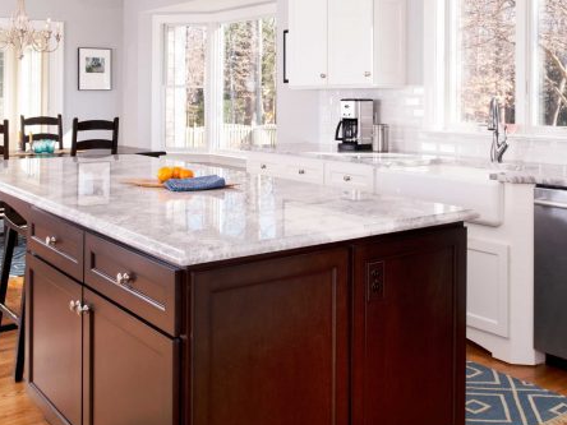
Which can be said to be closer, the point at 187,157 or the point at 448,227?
the point at 448,227

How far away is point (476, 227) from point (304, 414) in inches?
77.0

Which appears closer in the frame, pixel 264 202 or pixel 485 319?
pixel 264 202

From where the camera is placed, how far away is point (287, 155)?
501 cm

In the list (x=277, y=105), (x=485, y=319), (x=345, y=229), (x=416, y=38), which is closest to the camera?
(x=345, y=229)

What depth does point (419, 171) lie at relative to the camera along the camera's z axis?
3.99 metres

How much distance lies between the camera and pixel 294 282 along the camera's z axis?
1948mm

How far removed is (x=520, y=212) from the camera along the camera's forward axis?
3478 millimetres

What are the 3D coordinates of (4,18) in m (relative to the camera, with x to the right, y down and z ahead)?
(-2.99, -2.08, 8.00)

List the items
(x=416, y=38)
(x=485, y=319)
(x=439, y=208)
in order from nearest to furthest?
1. (x=439, y=208)
2. (x=485, y=319)
3. (x=416, y=38)

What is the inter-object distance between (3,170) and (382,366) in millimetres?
2083

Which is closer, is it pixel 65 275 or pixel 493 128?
pixel 65 275

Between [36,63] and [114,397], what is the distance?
317 inches

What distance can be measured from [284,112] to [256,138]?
4.21 ft

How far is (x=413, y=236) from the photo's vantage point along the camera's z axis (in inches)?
87.7

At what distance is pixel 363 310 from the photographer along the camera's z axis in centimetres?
212

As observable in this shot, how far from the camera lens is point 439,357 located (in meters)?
2.35

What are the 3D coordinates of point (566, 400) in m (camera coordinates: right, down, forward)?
(1.17, 0.78, 3.13)

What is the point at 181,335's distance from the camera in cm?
176

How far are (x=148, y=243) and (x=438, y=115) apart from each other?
339 centimetres

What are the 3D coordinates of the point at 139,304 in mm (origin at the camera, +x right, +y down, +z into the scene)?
(-370, 237, 1915)

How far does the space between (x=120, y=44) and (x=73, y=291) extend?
6.99 m

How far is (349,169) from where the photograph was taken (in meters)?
4.52
